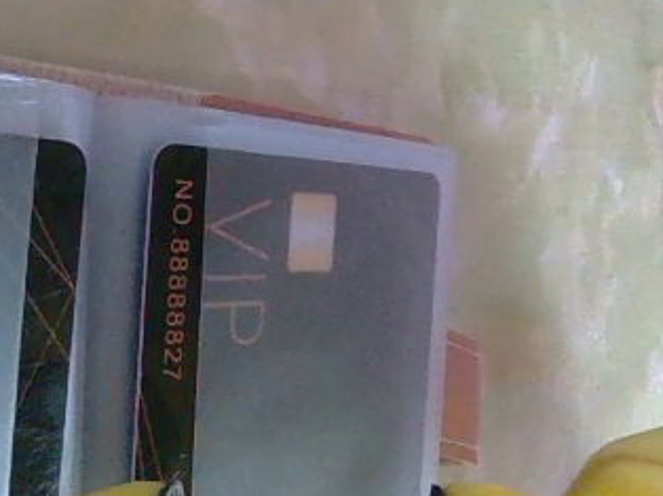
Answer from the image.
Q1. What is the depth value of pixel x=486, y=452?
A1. approx. 194 mm

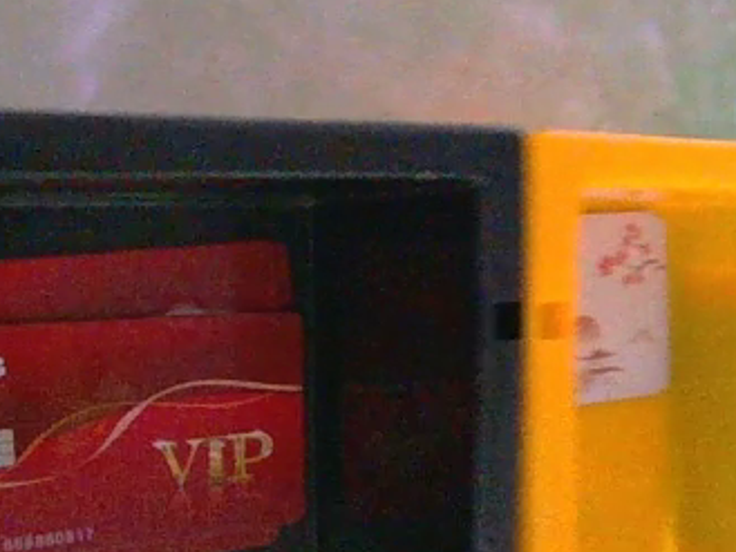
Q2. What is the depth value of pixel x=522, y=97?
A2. approx. 252 mm

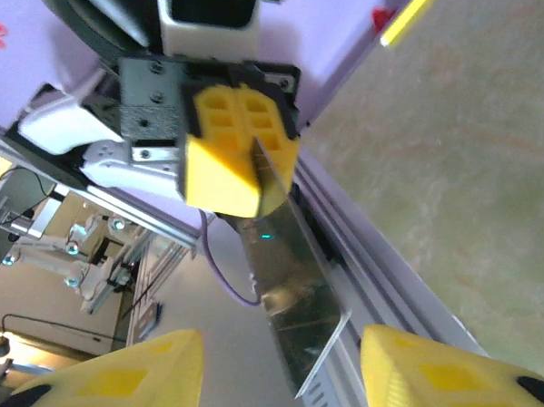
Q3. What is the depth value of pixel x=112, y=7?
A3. approx. 212 mm

